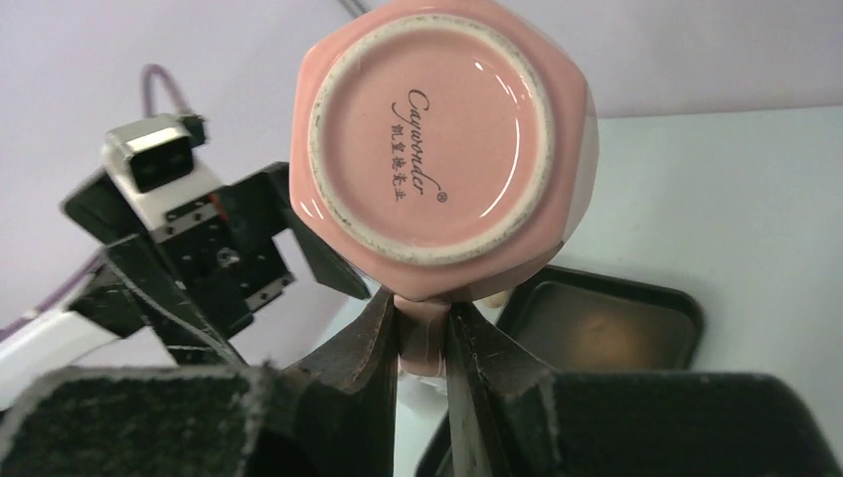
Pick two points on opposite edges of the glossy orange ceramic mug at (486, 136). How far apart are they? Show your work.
Actual size ~ 6.3 cm
Edge pixels: (329, 244), (580, 72)
Size in the image = sqrt((580 - 329)**2 + (244 - 72)**2) = 304 px
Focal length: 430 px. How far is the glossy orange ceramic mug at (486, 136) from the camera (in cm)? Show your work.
Depth = focal length * actual size / size in the image = 430 * 6.3 / 304 = 8.9 cm
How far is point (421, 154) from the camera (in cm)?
8.8
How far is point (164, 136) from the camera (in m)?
0.268
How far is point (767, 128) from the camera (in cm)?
51.4
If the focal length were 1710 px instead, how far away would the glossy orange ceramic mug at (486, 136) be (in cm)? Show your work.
Depth = focal length * actual size / size in the image = 1710 * 6.3 / 304 = 35.4 cm
